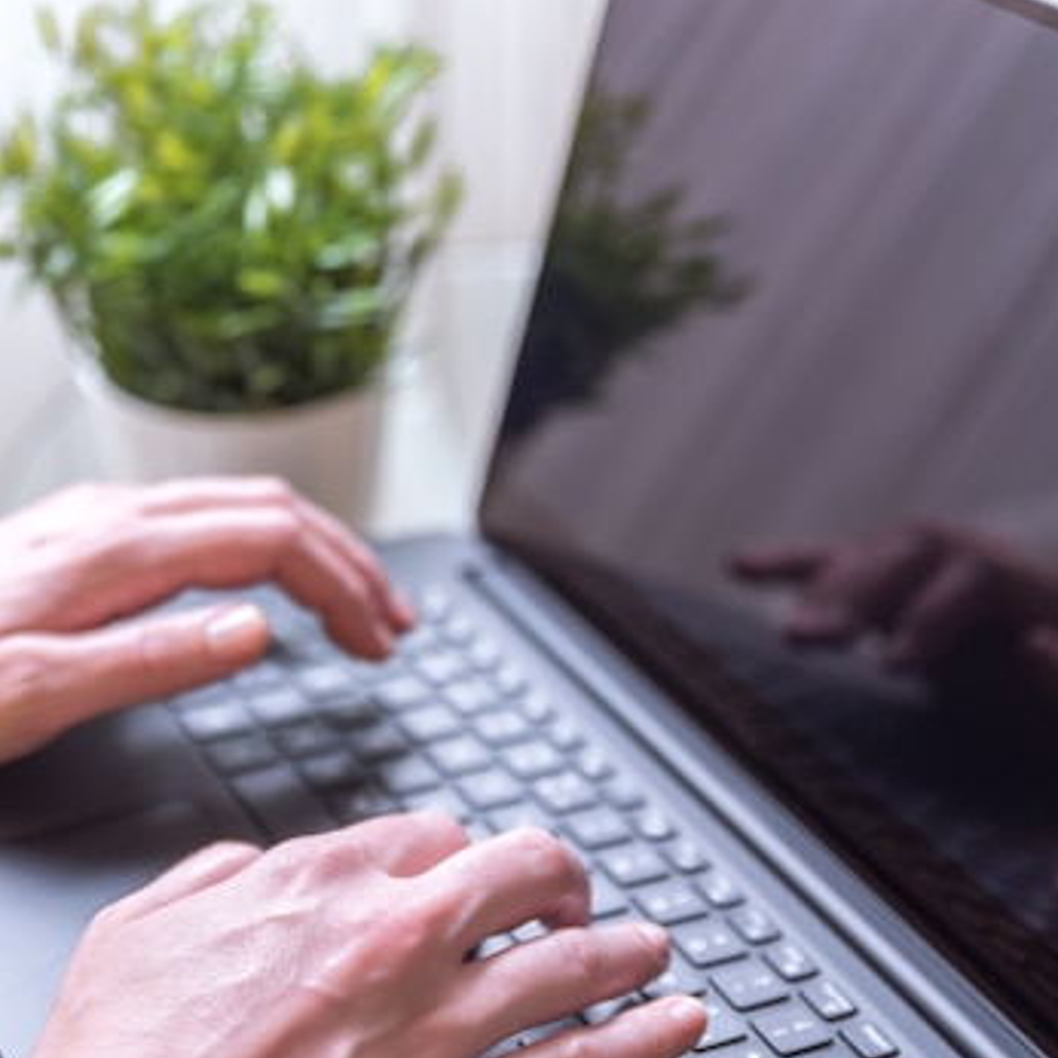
> Say which is nearer to the lens: the white plant pot or the surface at column 998, row 490.
the surface at column 998, row 490
> What's the as-the-crow-flies distance from the white plant pot at column 243, row 441 to the laptop keyboard at column 637, row 866 (inches)? No need to be exact.
10in
> How far is the laptop keyboard from where the picture was taken (inches)? No need to be exact.
35in
> how far between the surface at column 169, row 344 and the surface at column 316, row 658
In inches, please. No need to be exact.
5in
